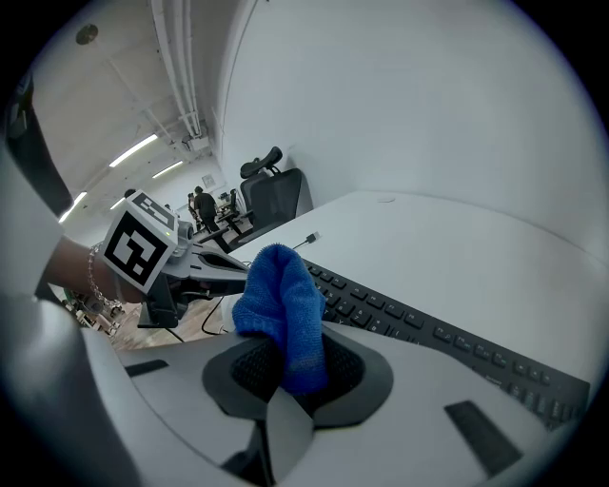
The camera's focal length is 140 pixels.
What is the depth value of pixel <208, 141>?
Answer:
2981 mm
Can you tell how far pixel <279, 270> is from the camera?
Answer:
101 mm
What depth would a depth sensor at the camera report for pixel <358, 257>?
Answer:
232 mm
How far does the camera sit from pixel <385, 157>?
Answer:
401 mm
